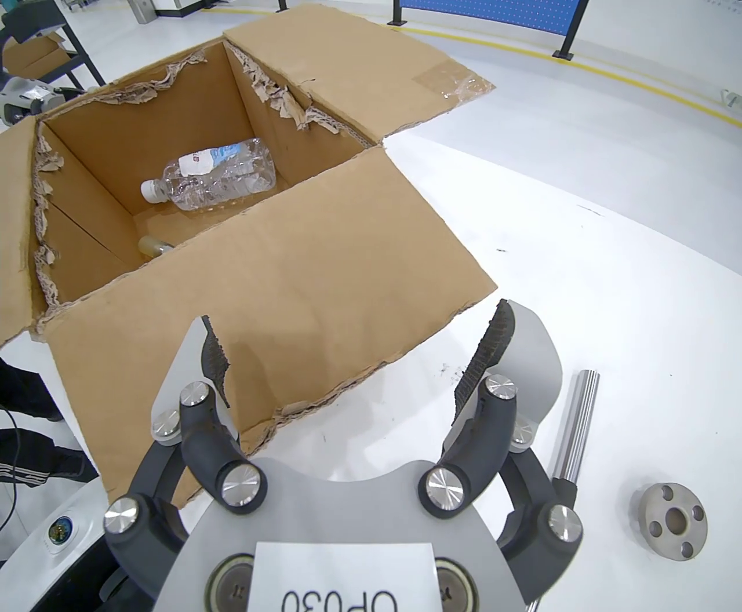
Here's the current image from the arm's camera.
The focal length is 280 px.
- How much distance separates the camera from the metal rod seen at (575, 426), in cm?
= 23.5
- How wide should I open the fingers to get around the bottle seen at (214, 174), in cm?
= 7.3
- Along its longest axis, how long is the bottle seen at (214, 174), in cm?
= 18.0
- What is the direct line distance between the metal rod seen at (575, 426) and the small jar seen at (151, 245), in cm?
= 51.1
